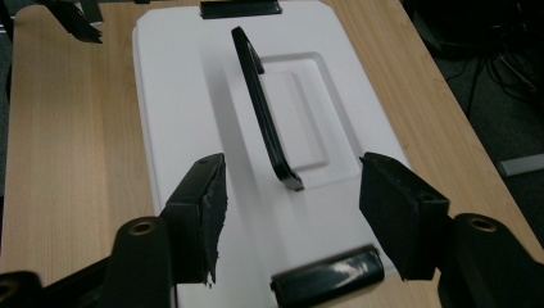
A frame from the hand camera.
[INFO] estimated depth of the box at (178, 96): 0.195 metres
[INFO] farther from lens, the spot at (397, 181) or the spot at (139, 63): the spot at (139, 63)
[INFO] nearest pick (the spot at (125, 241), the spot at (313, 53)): the spot at (125, 241)
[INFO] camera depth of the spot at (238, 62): 0.213 metres
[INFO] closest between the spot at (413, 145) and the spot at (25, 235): the spot at (25, 235)
